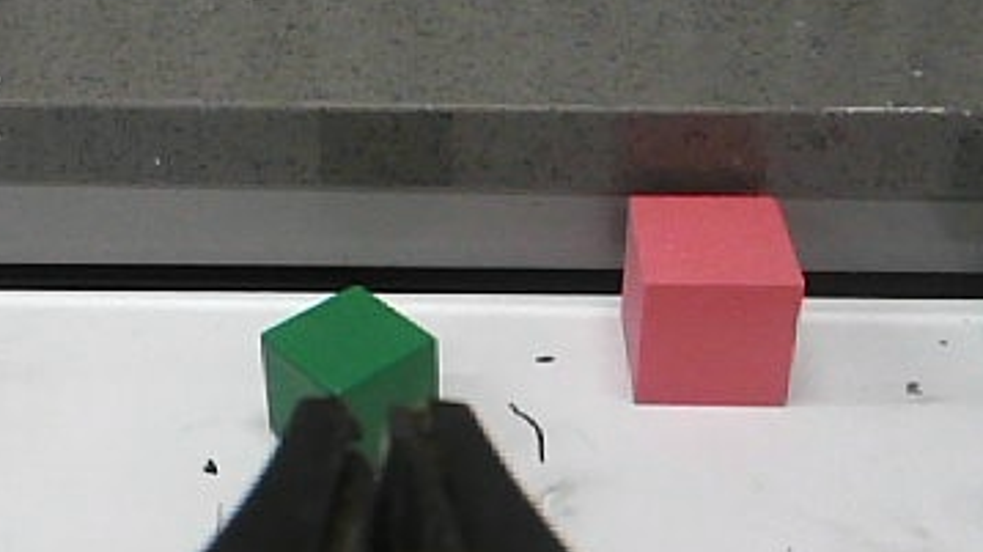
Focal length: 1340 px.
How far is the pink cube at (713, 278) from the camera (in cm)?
53.5
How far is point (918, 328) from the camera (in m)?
0.57
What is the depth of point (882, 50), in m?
0.58
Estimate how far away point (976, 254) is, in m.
0.57
